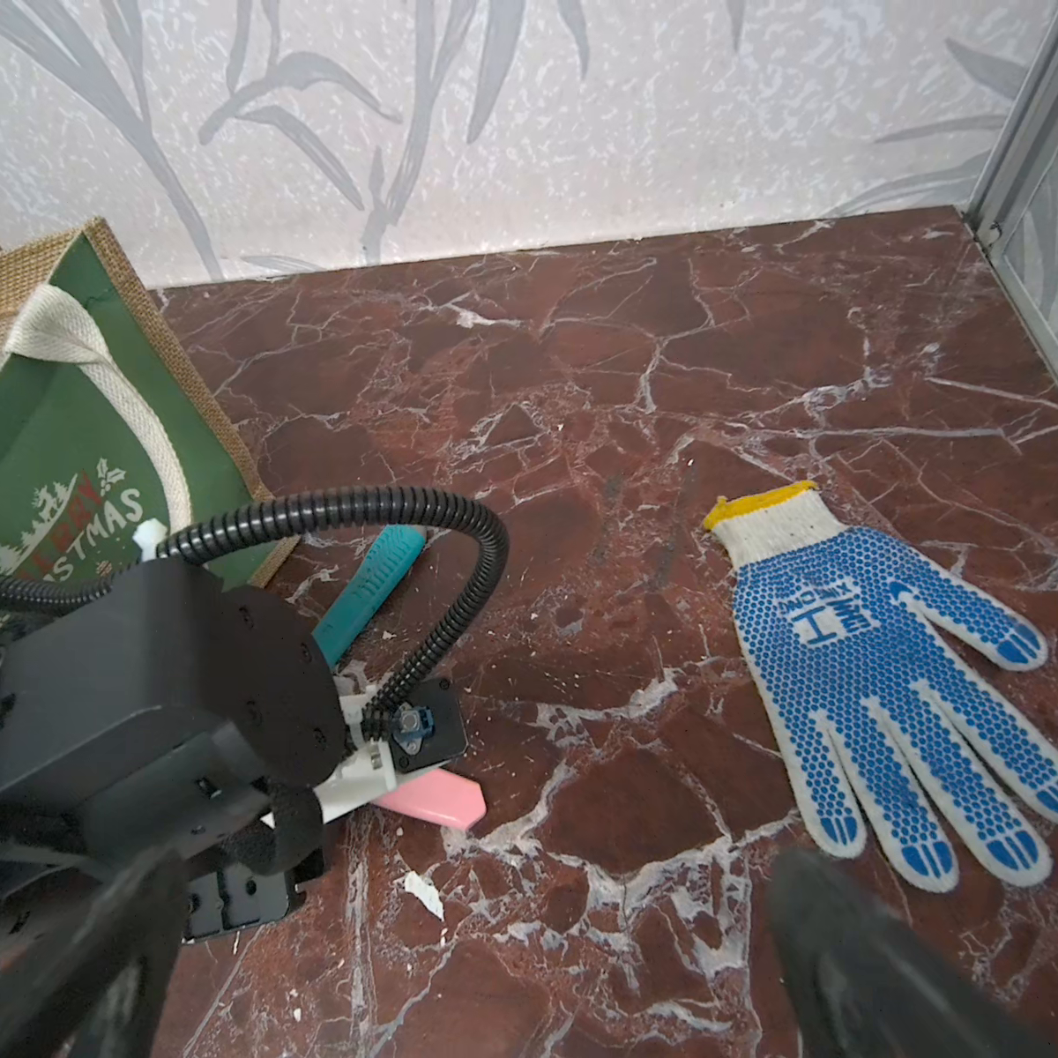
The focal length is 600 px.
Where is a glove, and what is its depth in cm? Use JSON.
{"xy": [889, 718], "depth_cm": 31.4}
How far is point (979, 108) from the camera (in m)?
0.513
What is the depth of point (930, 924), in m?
0.270
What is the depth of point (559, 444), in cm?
46.7
